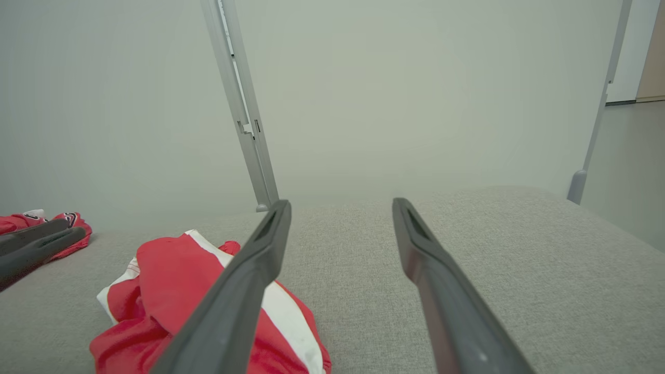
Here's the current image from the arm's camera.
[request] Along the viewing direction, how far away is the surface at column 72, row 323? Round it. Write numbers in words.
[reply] eleven inches
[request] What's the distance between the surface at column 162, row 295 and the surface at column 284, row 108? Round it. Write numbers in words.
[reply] twenty-two inches
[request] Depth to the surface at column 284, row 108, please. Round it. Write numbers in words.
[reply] twenty-eight inches
